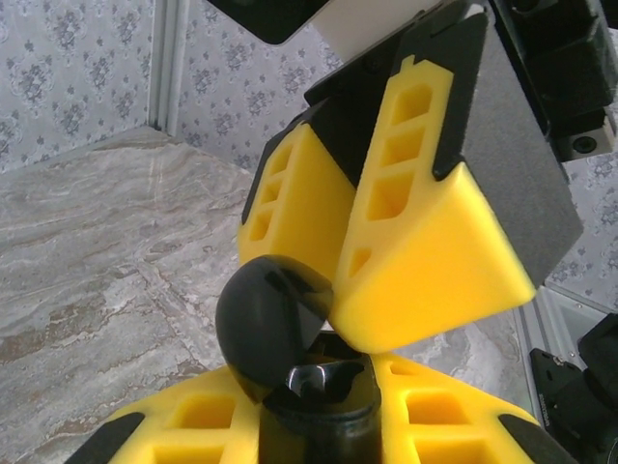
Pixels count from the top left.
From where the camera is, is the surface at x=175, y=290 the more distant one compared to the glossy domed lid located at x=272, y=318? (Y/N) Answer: Y.
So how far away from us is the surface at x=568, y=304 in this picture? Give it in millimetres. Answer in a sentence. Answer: The surface at x=568, y=304 has a depth from the camera of 656 millimetres.
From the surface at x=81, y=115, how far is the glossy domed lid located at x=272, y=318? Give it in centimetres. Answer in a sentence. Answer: A straight line from the surface at x=81, y=115 to the glossy domed lid located at x=272, y=318 would be 67.8 centimetres long.
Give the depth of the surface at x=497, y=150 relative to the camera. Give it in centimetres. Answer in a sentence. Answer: Measured from the camera, the surface at x=497, y=150 is 6.6 centimetres away.
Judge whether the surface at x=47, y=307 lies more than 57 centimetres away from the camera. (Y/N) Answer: N.
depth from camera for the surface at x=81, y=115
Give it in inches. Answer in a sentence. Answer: The range from the camera to the surface at x=81, y=115 is 23.6 inches.
